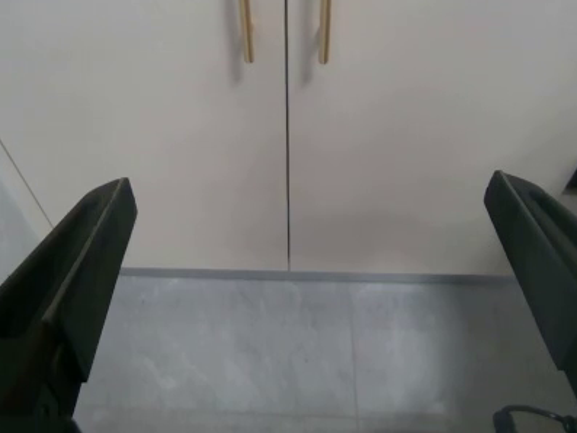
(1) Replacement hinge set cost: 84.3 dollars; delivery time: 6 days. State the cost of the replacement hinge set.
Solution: The replacement hinge set costs 84.3 dollars.
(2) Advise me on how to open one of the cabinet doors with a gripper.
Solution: Close the jaws around the upright bar handle and pull it gently outward, leaving room for the door to swing.
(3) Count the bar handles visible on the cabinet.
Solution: Two
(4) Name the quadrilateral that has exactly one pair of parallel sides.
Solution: A trapezoid (trapezium)
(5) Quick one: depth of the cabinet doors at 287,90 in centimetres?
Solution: Depth: 55.7 centimeters.
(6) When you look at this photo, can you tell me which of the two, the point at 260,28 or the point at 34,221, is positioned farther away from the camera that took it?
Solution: Probably the point at 34,221.
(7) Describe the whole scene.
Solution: A pale cabinet with metallic bar handles stands above a grey tiled floor. Dark gripper jaws reach in from both sides of the view, and a dark cable-like item is partly visible at the bottom right.
